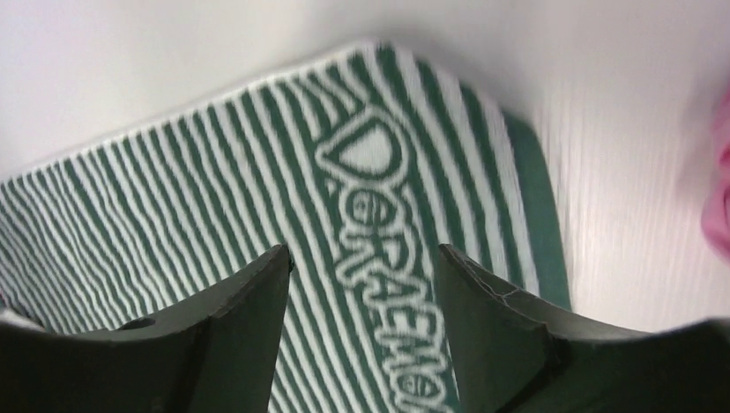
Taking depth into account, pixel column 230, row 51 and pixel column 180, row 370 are 9 inches apart.
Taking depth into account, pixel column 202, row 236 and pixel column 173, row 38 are 6 inches apart.
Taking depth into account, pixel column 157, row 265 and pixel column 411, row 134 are 11 inches apart.
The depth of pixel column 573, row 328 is 3 inches.
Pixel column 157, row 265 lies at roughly 14 inches from the camera.
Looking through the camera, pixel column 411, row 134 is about 9 inches away.
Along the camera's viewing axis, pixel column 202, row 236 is 13 inches out.
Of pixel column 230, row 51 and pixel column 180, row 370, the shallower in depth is pixel column 180, row 370.
